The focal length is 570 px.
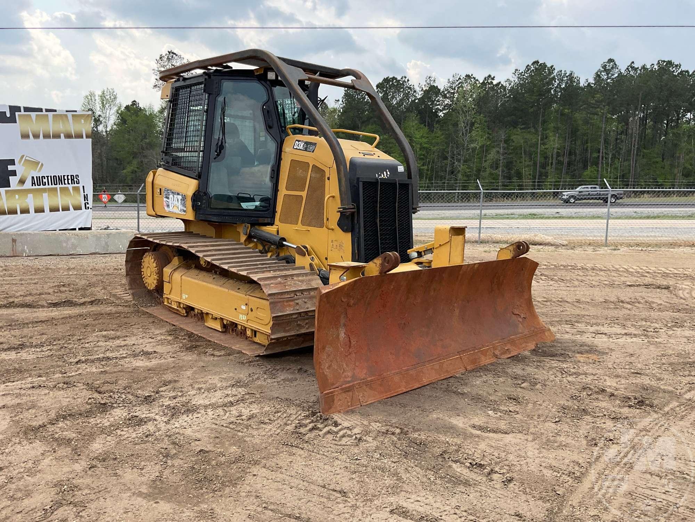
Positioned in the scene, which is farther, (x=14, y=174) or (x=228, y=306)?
(x=14, y=174)

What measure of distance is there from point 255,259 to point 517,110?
60.1 metres

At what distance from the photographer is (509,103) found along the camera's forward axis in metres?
60.5

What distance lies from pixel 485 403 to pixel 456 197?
86.6 ft

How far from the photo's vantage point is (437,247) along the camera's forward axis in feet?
19.0

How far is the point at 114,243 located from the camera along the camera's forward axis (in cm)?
1302

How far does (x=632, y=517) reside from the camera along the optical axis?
2912mm

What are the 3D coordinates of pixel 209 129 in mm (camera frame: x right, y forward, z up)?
(-1527, 6309, 1450)

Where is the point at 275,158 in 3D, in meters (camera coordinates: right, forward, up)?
(-0.77, 6.03, 1.09)

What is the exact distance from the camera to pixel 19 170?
12281 mm

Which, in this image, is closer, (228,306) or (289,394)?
(289,394)

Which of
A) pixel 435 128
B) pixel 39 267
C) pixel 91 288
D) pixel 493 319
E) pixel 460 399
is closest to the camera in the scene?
pixel 460 399

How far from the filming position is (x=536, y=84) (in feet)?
196

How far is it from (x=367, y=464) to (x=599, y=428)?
174cm

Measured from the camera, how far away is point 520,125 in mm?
60531

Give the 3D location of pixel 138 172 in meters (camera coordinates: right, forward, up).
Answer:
(-20.26, 55.16, 8.57)

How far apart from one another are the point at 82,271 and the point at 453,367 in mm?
7972

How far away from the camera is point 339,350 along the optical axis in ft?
14.4

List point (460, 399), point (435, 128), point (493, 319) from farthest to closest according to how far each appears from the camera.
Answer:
point (435, 128) → point (493, 319) → point (460, 399)

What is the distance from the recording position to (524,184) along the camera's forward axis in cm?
4119

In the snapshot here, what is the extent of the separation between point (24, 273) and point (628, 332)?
972cm

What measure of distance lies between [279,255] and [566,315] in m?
4.00
